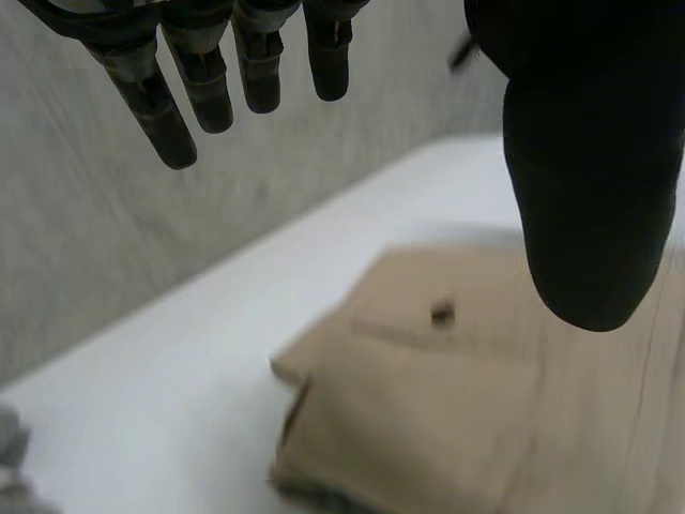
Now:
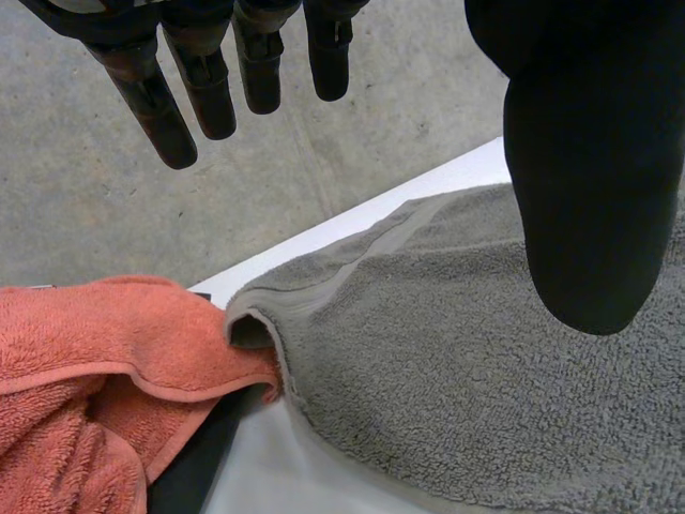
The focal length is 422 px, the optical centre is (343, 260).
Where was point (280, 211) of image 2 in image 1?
[102, 296]
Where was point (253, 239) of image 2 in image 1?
[70, 330]
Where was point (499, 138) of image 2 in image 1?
[343, 195]
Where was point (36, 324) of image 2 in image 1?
out of view
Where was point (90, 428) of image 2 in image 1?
out of view
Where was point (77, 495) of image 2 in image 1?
out of view
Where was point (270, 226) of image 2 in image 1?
[91, 314]
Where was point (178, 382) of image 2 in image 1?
out of view
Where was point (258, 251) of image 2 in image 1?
[78, 342]
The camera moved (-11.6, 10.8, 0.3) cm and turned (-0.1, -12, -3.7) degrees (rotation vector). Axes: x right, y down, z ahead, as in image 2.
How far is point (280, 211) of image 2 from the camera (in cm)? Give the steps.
In image 1: (102, 296)
Lens distortion: small
With the camera's turn undone = (102, 296) rotated by (0.1, 12, 3.7) degrees = (206, 281)
Parallax in x = 206 - 280 = -74 px
Pixels from centre = 206 - 343 = -137 px
Depth = (focal length * move right - pixels from centre * move ahead) / parallax = (422 * (-11.6) - (-137) * 0.3) / (-74) = (-4895.2 - (-41.1)) / (-74) = -4854.1 / (-74) = 65.6 cm
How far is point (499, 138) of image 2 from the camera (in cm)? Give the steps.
In image 1: (343, 195)
Lens distortion: small
With the camera's turn undone = (343, 195) rotated by (0.1, 12, 3.7) degrees = (437, 196)
Parallax in x = 437 - 499 = -62 px
Pixels from centre = 437 - 343 = 94 px
Depth = (focal length * move right - pixels from centre * move ahead) / parallax = (422 * (-11.6) - 94 * 0.3) / (-62) = (-4895.2 - 28.2) / (-62) = -4923.4 / (-62) = 79.4 cm
